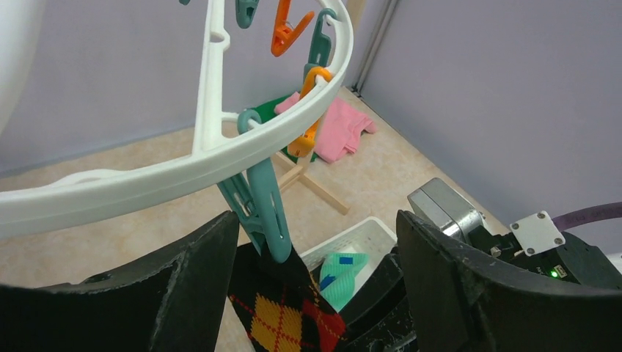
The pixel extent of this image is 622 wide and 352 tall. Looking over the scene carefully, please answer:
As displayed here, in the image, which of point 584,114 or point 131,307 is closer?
point 131,307

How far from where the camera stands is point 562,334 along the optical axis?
52 mm

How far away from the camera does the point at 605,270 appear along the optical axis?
20.7cm

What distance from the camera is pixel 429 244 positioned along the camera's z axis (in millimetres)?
103

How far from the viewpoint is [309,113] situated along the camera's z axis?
0.458 ft

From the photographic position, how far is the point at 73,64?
1.722 ft

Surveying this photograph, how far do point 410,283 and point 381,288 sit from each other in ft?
0.306

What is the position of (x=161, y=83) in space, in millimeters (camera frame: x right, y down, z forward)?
(-316, -189, 641)

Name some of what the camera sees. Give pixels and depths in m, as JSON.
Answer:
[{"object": "teal clip", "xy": [262, 213], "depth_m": 0.145}, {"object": "teal sock", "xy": [341, 268], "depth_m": 0.530}]

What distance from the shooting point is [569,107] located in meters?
0.654

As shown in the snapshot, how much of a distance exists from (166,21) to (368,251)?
22.28 inches

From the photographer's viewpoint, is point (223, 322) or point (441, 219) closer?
point (441, 219)

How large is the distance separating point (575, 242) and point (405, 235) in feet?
0.552

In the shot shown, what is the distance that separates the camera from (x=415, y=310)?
0.118m

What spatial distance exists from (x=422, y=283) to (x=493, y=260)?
0.094 feet

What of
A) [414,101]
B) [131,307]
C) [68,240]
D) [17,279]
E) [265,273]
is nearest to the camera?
[131,307]

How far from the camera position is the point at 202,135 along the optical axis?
0.380 ft

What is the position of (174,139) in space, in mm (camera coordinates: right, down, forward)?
(-314, -81, 699)
